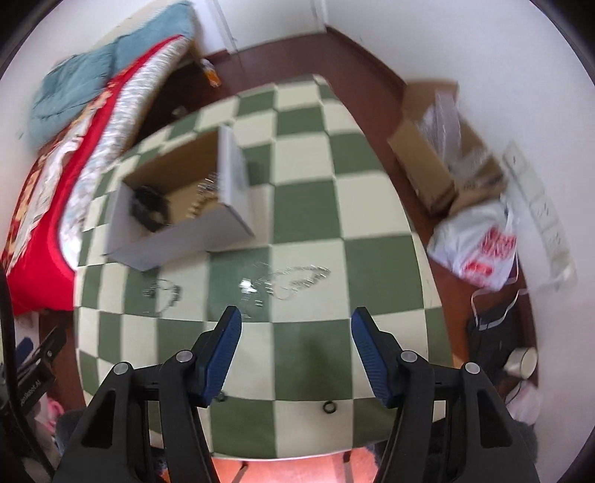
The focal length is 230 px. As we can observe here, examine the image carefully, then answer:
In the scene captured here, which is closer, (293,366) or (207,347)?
(207,347)

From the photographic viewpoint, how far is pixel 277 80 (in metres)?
1.11

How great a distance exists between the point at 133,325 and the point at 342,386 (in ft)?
0.90

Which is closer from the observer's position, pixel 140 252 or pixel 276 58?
pixel 140 252

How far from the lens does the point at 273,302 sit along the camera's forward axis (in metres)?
0.23

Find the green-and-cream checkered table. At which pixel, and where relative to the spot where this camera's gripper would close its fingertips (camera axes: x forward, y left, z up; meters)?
[305, 208], offset (0.126, -0.010, 0.086)

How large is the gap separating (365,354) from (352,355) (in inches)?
4.97

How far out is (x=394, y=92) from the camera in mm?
934

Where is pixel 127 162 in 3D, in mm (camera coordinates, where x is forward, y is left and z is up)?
(377, 373, 200)

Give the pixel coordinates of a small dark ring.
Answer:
(329,406)

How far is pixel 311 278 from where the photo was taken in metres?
0.23

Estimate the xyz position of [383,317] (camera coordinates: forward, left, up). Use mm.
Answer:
(203, -84, -62)

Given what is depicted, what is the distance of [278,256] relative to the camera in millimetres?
242

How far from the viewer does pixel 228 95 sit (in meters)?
1.14

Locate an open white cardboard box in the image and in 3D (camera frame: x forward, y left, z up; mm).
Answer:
(193,238), at (224, 107, 15)

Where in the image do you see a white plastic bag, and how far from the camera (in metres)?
(480, 245), 0.464 metres

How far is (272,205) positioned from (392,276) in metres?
0.16

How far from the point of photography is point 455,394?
53mm

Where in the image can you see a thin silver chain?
(176, 293)

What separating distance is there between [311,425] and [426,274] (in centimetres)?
19.2

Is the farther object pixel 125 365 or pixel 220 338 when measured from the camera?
pixel 220 338

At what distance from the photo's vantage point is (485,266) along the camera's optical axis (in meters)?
0.47
